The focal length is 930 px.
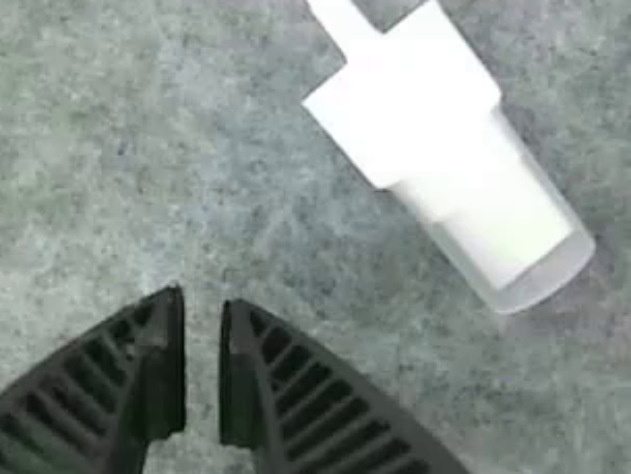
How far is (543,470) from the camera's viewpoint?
0.141 metres

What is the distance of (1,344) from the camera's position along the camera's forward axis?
0.140 m

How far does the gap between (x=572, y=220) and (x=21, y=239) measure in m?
0.083

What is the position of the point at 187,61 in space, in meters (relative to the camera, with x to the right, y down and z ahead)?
(-0.020, -0.027, 0.142)

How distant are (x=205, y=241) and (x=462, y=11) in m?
0.053

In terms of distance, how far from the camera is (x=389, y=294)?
0.142 m

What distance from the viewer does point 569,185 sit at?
0.144m

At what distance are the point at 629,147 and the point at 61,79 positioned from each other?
8.8 cm

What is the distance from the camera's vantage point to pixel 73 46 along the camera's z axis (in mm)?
142

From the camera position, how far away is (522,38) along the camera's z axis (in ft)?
0.473

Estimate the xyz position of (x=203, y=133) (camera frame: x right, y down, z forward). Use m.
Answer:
(-0.017, -0.016, 0.142)

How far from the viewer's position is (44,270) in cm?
14.0

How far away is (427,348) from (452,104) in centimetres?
3.6

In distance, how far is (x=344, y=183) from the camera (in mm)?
143

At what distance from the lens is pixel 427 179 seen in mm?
137

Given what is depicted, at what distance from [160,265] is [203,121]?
0.023 m

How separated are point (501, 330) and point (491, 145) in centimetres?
2.8

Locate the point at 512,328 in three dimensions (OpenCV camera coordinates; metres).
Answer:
(0.029, 0.014, 0.143)
